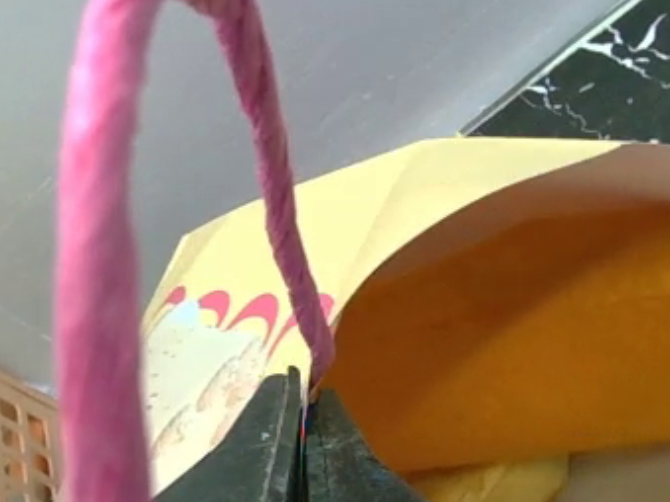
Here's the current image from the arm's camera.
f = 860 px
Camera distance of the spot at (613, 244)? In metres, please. 0.178 metres
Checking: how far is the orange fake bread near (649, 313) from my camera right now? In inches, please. 7.0 inches
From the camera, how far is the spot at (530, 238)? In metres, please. 0.175 metres
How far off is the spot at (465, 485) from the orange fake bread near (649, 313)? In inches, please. 2.2 inches
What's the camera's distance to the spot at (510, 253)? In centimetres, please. 17.6 centimetres
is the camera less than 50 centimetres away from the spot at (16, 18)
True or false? True
